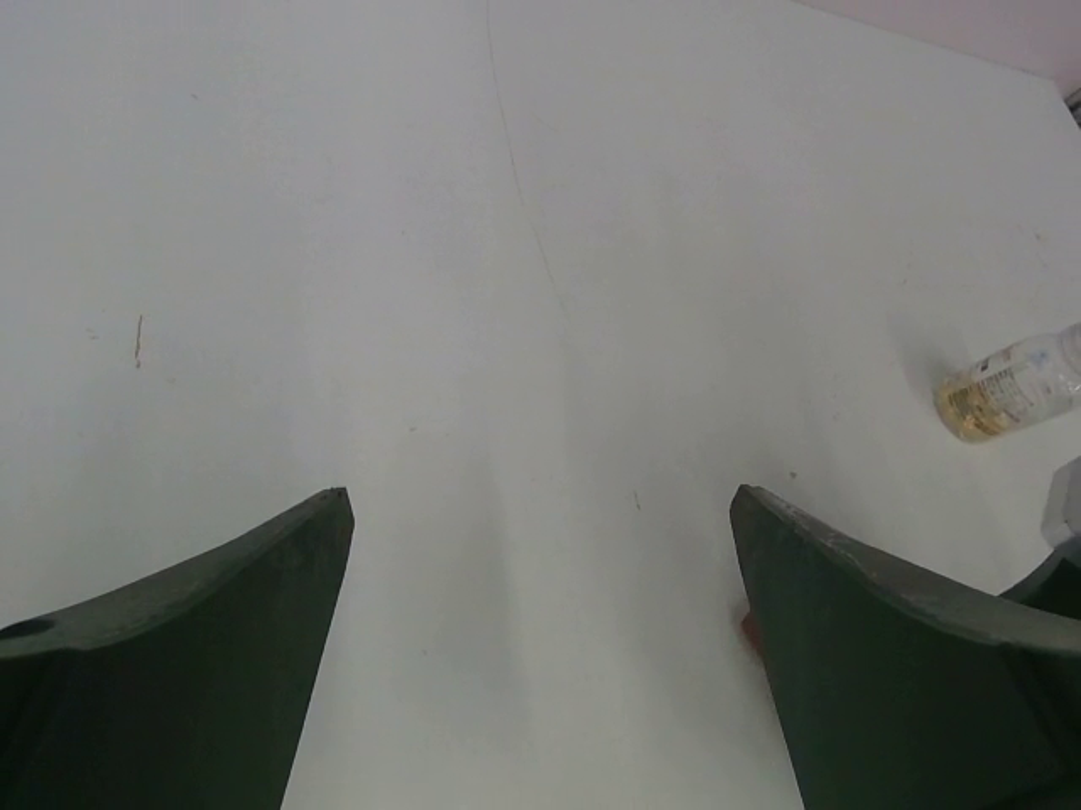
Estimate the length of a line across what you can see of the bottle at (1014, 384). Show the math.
True span ≈ 4.9 cm
Endpoints: (1002, 349), (1029, 424)
Span in pixels = sqrt((1029 - 1002)^2 + (424 - 349)^2) = 80 px
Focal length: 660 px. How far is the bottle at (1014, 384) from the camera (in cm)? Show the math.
Distance from the camera = focal length * true span / span in pixels = 660 * 4.9 / 80 = 40.4 cm
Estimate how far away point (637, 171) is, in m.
0.434
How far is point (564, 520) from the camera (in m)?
0.319
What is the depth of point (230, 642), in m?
0.096
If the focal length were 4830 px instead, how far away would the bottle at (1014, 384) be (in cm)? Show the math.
Distance from the camera = focal length * true span / span in pixels = 4830 * 4.9 / 80 = 295.8 cm
